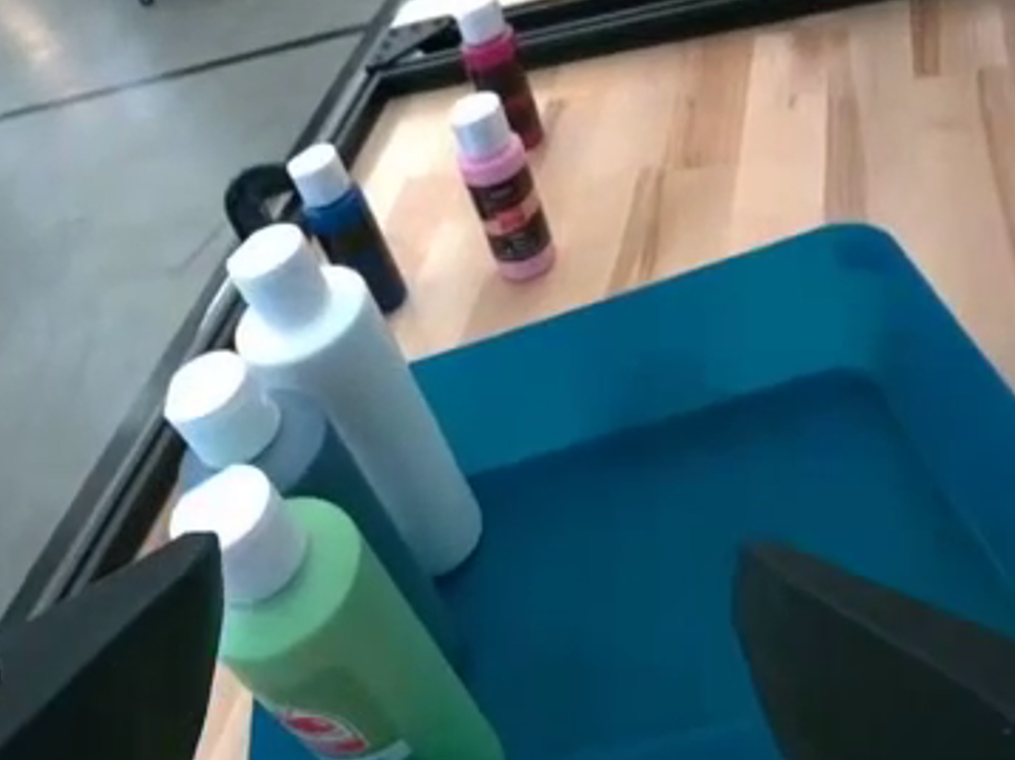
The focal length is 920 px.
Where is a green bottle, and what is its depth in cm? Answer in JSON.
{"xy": [327, 647], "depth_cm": 22.9}
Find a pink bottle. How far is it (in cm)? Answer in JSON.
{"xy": [491, 154], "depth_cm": 45.6}
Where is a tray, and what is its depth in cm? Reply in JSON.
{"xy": [769, 401], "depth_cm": 38.7}
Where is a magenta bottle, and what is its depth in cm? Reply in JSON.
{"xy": [491, 49], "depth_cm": 55.1}
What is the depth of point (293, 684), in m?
0.232
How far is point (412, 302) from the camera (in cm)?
53.1
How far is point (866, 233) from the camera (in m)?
0.340
